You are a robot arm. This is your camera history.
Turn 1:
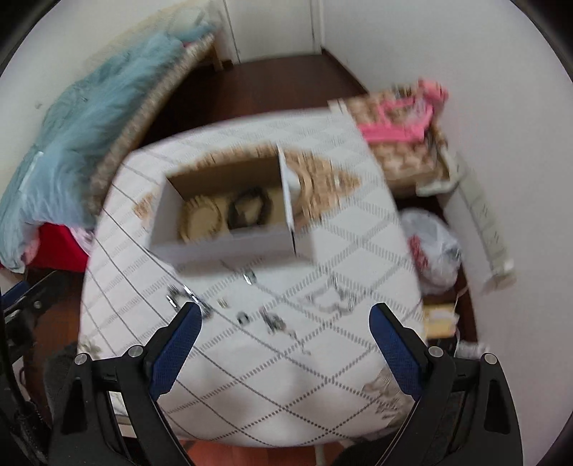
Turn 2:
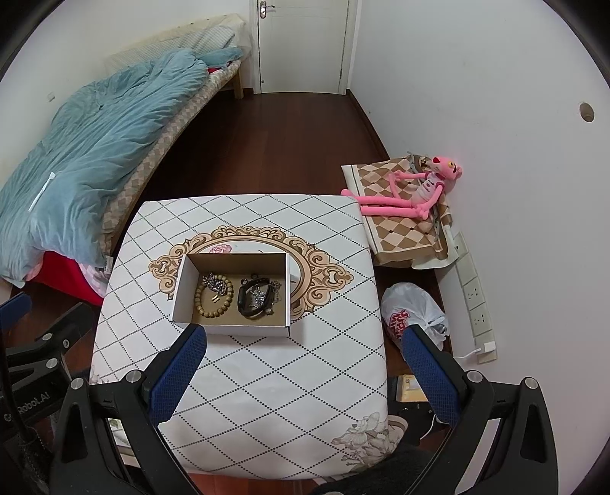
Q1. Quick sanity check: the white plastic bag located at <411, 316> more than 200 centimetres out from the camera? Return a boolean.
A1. False

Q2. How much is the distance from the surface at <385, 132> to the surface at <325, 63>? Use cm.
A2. About 118.3 centimetres

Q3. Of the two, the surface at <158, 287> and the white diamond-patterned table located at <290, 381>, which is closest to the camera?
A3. The white diamond-patterned table located at <290, 381>

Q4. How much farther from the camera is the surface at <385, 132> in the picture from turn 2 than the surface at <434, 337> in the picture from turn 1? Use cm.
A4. 73.7 centimetres

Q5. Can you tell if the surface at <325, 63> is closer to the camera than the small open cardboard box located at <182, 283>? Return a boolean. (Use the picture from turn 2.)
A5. False

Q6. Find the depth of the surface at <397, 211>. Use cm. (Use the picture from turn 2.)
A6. About 79.6 centimetres

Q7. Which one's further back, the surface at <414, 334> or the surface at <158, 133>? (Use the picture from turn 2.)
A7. The surface at <158, 133>

